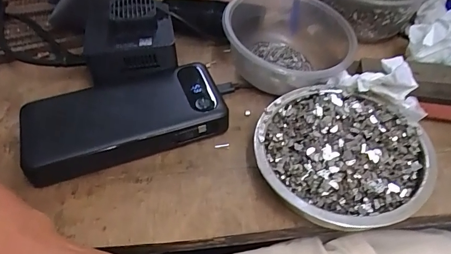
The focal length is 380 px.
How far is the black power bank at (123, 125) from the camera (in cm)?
30.5
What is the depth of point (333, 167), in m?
0.262
